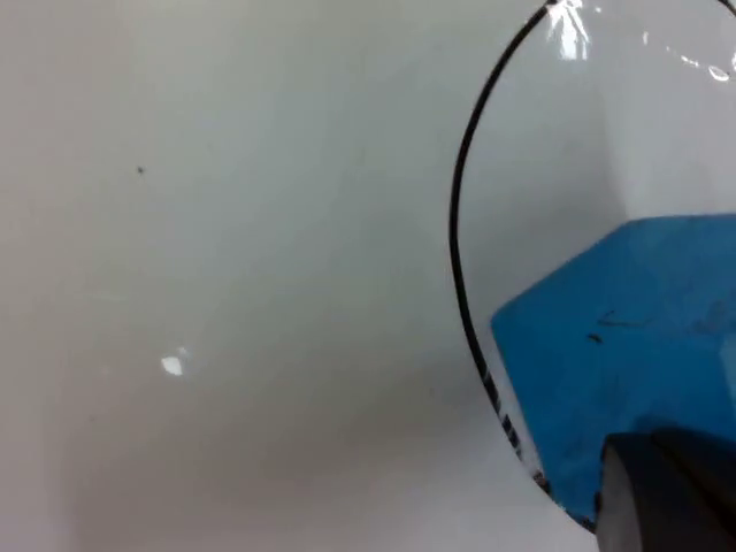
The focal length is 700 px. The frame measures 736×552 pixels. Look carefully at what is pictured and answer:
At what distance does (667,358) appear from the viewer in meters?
0.117

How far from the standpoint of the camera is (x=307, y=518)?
5.21 inches

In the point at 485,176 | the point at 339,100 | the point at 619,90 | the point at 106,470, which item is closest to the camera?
the point at 106,470

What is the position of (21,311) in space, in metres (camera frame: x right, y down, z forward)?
(-0.052, 0.003, 0.106)

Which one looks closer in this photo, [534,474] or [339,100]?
[339,100]

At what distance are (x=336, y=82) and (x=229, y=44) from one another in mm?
21

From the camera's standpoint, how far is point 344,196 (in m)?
0.136

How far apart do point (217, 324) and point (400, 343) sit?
1.53 inches

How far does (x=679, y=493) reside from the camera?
0.312 ft

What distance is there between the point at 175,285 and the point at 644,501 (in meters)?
0.079

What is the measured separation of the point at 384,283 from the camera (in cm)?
14.1

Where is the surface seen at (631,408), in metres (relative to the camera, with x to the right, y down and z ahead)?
(0.046, 0.021, 0.126)

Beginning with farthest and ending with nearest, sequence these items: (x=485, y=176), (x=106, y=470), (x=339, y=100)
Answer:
(x=485, y=176)
(x=339, y=100)
(x=106, y=470)

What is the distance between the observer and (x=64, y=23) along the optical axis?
10.9 cm

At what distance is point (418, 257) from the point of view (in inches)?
5.72

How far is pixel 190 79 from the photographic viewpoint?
0.393ft

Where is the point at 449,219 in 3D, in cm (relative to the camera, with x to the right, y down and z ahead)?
(1.6, -1.5, 15.0)

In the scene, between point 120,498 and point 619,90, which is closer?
point 120,498

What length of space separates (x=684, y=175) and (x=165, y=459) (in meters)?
0.152

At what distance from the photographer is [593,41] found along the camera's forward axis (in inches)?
6.80

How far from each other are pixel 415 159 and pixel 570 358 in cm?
5.0

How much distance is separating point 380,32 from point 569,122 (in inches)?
2.18

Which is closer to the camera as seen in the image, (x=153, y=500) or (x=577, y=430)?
(x=153, y=500)
